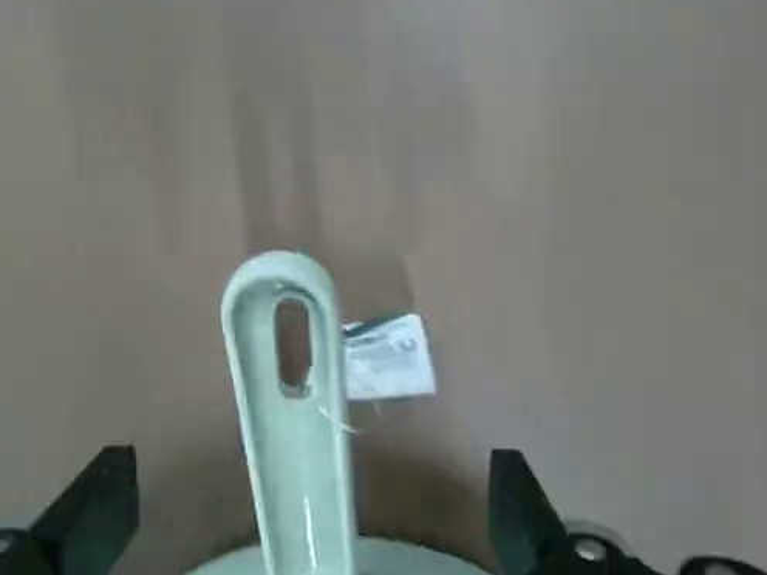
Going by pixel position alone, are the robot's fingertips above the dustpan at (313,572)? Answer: yes
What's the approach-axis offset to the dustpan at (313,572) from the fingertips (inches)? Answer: 1.7
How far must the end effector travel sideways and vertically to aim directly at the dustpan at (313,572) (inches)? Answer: left 0.2 / down 2.4
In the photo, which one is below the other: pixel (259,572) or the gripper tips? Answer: pixel (259,572)
